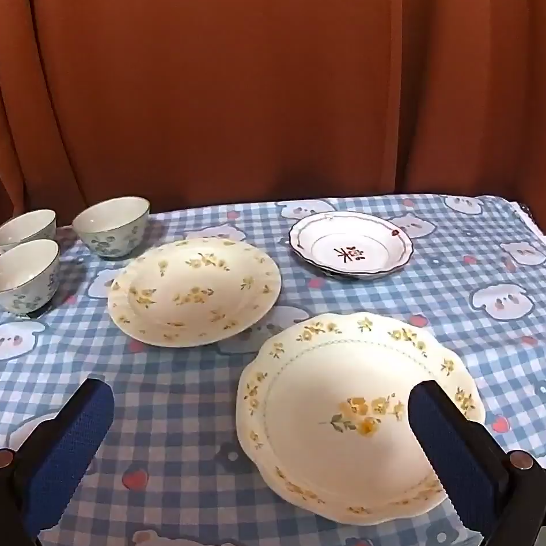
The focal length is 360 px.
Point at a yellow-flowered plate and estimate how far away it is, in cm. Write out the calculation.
Pixel: (197, 291)
Edge pixels: (109, 306), (280, 277)
Size in pixels = √((280 − 109)² + (306 − 277)²) = 173 px
Physical size ≈ 20.4 cm
Depth = focal length × physical size ÷ size in pixels = 360 × 20.4 ÷ 173 = 42.5 cm
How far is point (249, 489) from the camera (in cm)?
24.6
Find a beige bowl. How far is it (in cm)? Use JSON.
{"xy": [27, 226], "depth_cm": 53.8}
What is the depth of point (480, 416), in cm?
24.2
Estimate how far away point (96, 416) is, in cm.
9.3
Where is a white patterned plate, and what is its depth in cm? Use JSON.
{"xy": [356, 244], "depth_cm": 52.4}
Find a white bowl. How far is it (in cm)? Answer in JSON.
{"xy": [24, 268], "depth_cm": 43.7}
